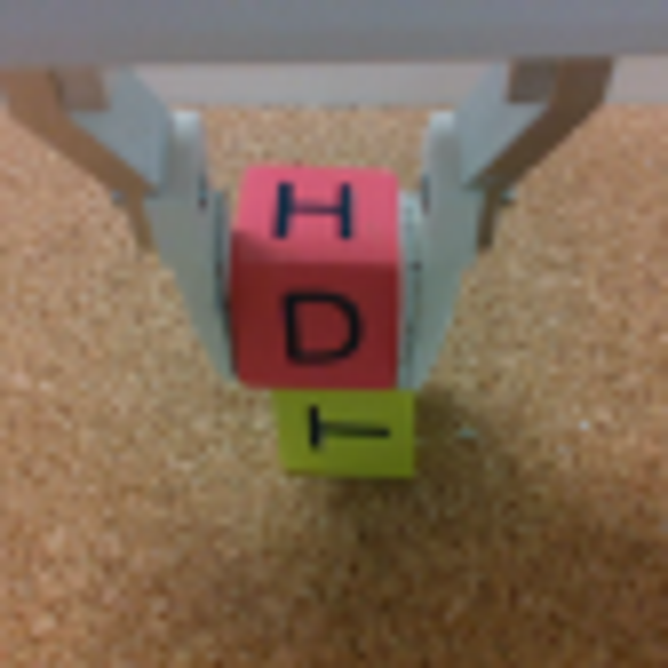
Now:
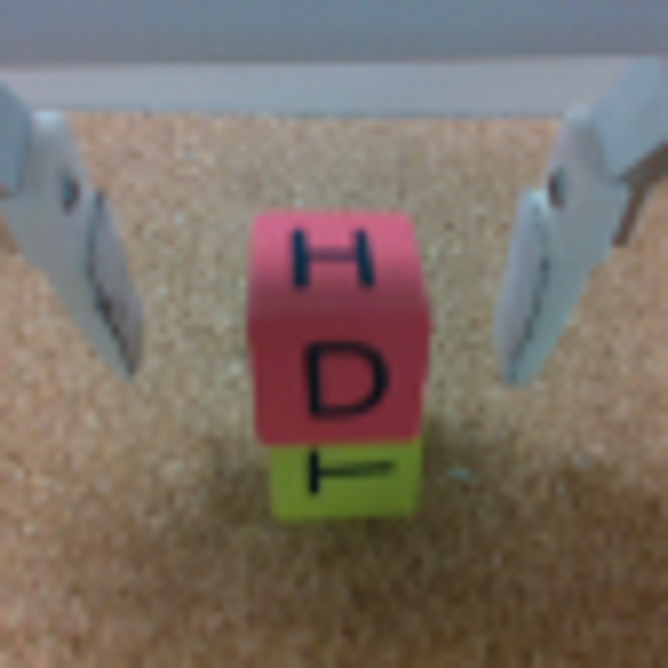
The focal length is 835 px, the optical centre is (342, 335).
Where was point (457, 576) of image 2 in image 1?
[456, 522]
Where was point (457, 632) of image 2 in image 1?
[452, 570]
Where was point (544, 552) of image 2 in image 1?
[541, 504]
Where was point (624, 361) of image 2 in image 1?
[638, 336]
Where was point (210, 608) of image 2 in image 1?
[228, 541]
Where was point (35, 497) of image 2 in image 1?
[81, 442]
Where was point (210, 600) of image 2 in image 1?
[229, 534]
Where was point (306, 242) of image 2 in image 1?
moved
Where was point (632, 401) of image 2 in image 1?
[642, 372]
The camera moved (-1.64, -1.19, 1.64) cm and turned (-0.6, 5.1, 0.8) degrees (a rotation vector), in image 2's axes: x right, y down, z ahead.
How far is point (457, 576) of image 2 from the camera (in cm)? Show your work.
Match in image 1: (456, 522)
Lens distortion: small
Without the rotation = (456, 522) rotated by (0.6, -5.1, -0.8) degrees = (383, 510)
Parallax in x = 383 - 457 = -74 px
Pixels from centre = 383 - 342 = 41 px
Depth = (focal length × move right - pixels from centre × move ahead) / parallax = (835 × (-1.64) - 41 × 1.64) / (-74) = (-1369.4 - 67.24) / (-74) = -1436.64 / (-74) = 19.4 cm
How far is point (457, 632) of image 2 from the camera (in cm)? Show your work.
Match in image 1: (452, 570)
Lens distortion: small
Without the rotation = (452, 570) rotated by (0.6, -5.1, -0.8) degrees = (380, 558)
Parallax in x = 380 - 457 = -77 px
Pixels from centre = 380 - 342 = 38 px
Depth = (focal length × move right - pixels from centre × move ahead) / parallax = (835 × (-1.64) - 38 × 1.64) / (-77) = (-1369.4 - 62.32) / (-77) = -1431.72 / (-77) = 18.6 cm
